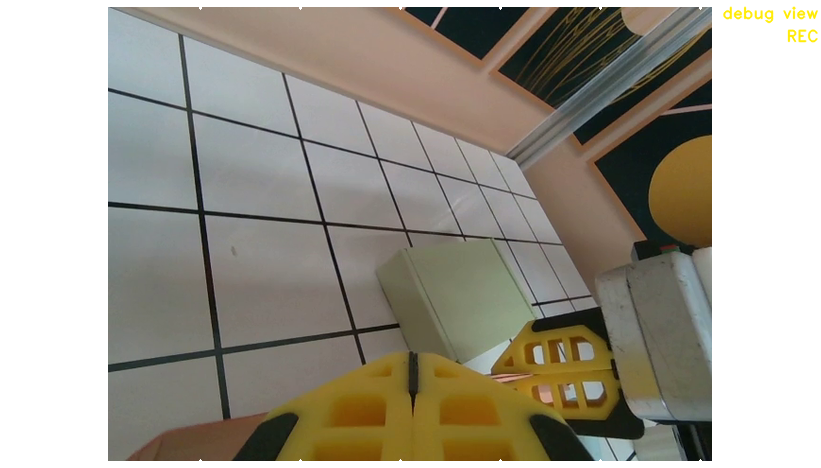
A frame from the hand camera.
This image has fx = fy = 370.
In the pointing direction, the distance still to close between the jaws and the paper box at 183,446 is 2 inches.
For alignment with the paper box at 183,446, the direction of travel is left.
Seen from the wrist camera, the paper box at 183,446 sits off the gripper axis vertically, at 4 inches down.
